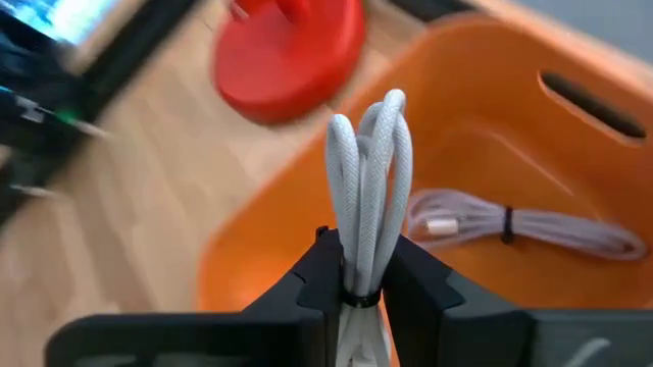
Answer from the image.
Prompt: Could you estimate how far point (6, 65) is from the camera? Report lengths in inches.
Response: Somewhere near 14.6 inches.

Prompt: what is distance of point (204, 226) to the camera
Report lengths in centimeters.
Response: Roughly 27.7 centimeters from the viewpoint.

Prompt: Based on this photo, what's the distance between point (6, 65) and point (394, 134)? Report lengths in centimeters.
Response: 49.6 centimeters

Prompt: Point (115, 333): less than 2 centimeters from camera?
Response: no

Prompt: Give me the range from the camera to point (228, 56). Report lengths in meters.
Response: Somewhere near 0.285 meters.

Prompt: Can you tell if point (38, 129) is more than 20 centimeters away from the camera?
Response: yes

